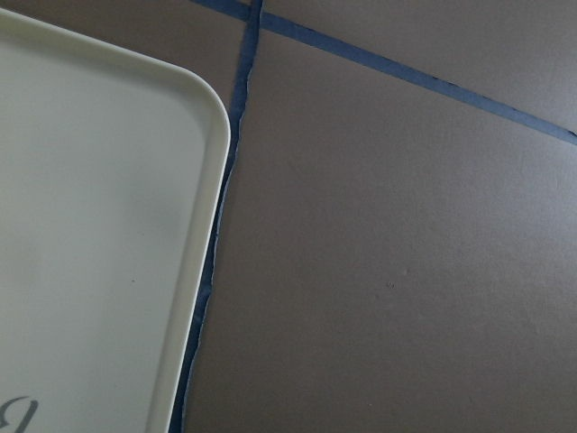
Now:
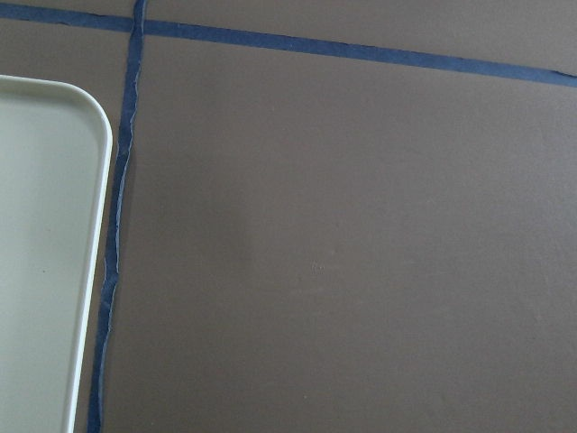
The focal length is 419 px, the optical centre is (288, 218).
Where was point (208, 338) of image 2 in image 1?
[294, 352]
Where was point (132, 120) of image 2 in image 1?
[240, 120]
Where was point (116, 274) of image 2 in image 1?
[210, 286]
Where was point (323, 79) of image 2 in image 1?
[414, 108]
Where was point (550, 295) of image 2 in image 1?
[545, 313]
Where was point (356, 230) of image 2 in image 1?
[424, 252]
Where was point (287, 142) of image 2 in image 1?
[379, 164]
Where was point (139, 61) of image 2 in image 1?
[252, 56]
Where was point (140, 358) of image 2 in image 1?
[227, 373]
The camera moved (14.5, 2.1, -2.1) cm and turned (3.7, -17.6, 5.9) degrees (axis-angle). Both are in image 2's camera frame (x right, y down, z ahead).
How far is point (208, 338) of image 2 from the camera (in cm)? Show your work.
Same point in image 1: (294, 352)
Lens distortion: small
Corrected for the turn = (294, 352) rotated by (-3.7, 17.6, -5.9) degrees = (446, 383)
Shift in x = 446 - 208 = 238 px
Pixels from centre = 446 - 288 = 158 px
Depth = (focal length · move right - pixels from centre · move ahead) / shift = (419 · 14.5 - 158 · (-2.1)) / 238 = (6075.5 - (-331.8)) / 238 = 6407.3 / 238 = 26.9 cm
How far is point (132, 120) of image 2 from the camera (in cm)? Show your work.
Same point in image 1: (240, 120)
Lens distortion: small
Corrected for the turn = (240, 120) rotated by (-3.7, 17.6, -5.9) degrees = (361, 146)
Shift in x = 361 - 132 = 229 px
Pixels from centre = 361 - 288 = 73 px
Depth = (focal length · move right - pixels from centre · move ahead) / shift = (419 · 14.5 - 73 · (-2.1)) / 229 = (6075.5 - (-153.3)) / 229 = 6228.8 / 229 = 27.2 cm
